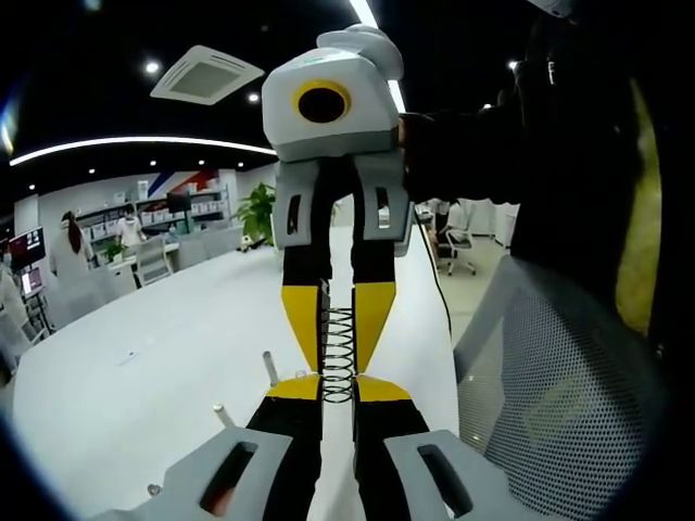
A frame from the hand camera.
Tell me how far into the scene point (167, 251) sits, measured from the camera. It's 245.2 centimeters away.
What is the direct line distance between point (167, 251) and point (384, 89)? Roughly 338.1 centimeters in a straight line.
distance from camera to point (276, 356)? I'd estimate 34.5 centimeters.
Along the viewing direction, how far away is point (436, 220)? 297.2 centimeters, roughly.
